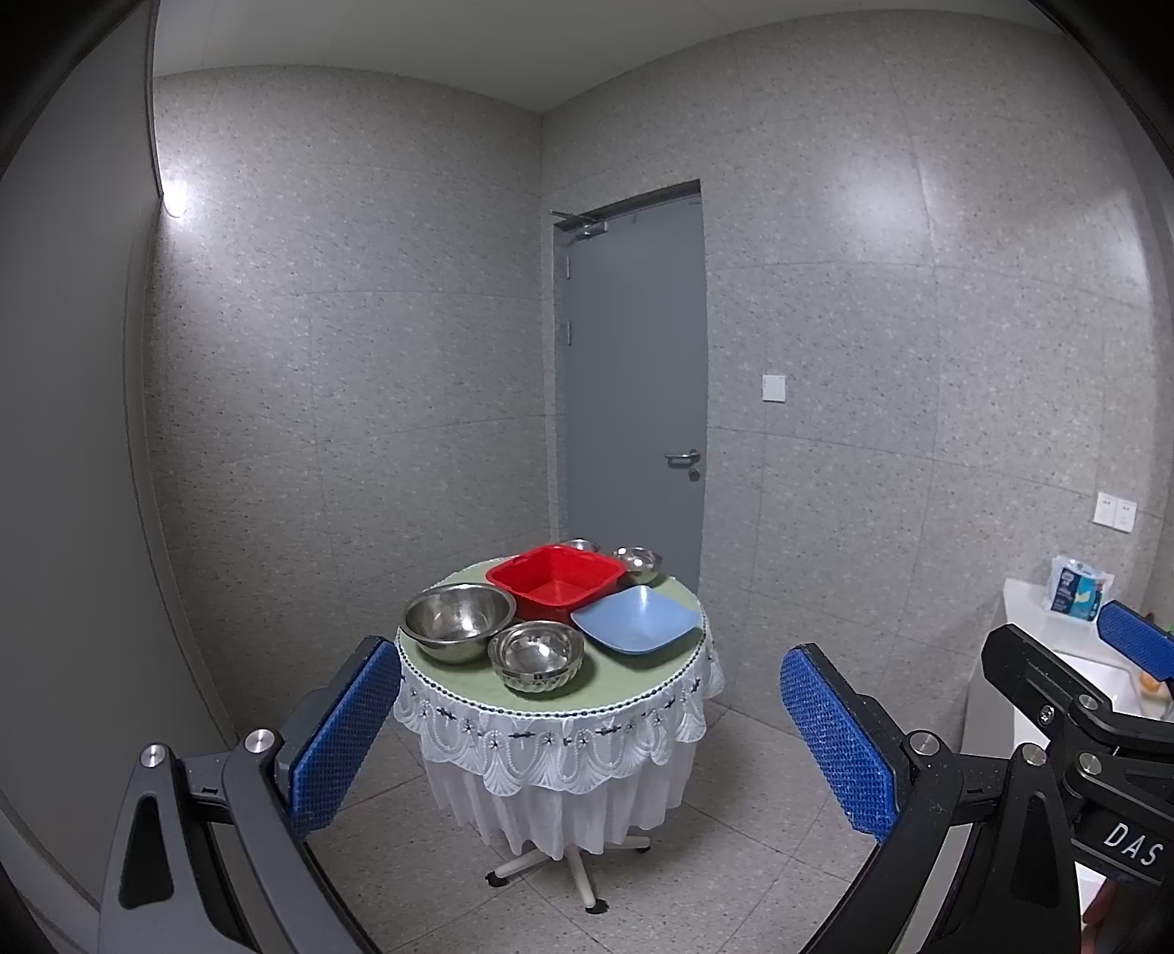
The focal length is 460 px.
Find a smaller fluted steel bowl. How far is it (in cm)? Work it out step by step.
Position in the image: (535, 653)
Opposite edges: (489, 658), (584, 658)
Apparent size = 584 - 489 = 95 px
Actual size ≈ 13.8 cm
Distance from the camera = focal length · actual size / apparent size = 460 · 13.8 / 95 = 66.8 cm
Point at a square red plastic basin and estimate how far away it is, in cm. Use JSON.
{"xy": [554, 580], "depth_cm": 96.3}
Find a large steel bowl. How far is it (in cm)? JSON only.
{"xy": [455, 622], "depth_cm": 77.1}
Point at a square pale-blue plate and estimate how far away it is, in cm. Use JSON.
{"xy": [635, 618], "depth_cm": 78.2}
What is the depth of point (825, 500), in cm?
131.9
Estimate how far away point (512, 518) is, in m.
2.207
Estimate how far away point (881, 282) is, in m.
1.013
